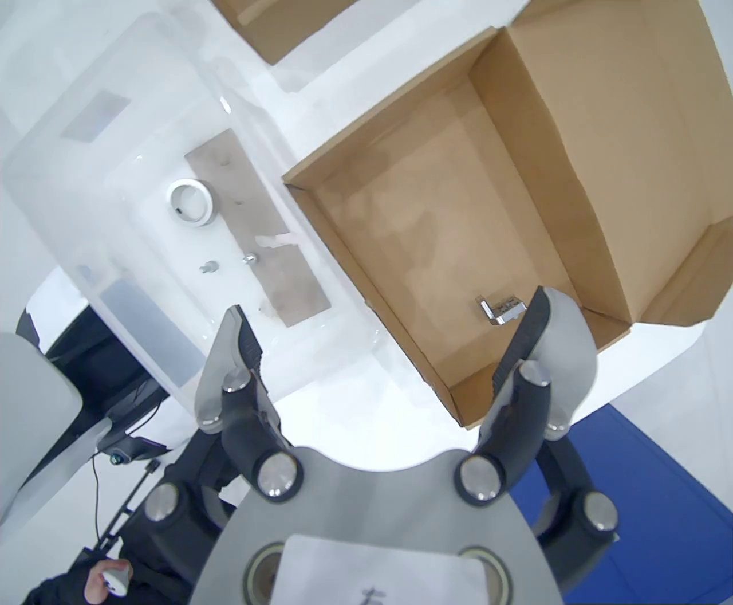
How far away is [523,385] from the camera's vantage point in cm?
7.7

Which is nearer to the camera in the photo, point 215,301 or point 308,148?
point 308,148

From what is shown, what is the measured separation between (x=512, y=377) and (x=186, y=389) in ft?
0.945

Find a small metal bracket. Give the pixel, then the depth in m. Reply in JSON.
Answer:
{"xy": [500, 310], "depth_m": 0.321}

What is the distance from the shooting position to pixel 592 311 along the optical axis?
327 mm

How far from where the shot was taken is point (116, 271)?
0.829 feet

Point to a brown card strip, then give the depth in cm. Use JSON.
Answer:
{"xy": [286, 281], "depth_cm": 31.6}

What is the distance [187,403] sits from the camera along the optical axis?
24.3 cm

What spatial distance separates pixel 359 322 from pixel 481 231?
17.4 centimetres

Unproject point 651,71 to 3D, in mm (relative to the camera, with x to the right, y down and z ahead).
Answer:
(288, -228, 259)

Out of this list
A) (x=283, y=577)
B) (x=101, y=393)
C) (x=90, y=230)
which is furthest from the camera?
(x=101, y=393)

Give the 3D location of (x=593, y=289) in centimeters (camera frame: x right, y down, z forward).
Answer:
(24.5, -0.1, 30.5)

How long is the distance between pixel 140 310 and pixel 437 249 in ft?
1.035

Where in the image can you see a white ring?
(190, 201)

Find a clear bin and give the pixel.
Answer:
(75, 189)

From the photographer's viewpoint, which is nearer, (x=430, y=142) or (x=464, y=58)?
(x=464, y=58)

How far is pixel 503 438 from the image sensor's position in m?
0.067

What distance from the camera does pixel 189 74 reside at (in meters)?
0.253

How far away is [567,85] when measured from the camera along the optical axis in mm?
222

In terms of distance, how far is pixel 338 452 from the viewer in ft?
1.275

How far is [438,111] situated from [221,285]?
0.301m
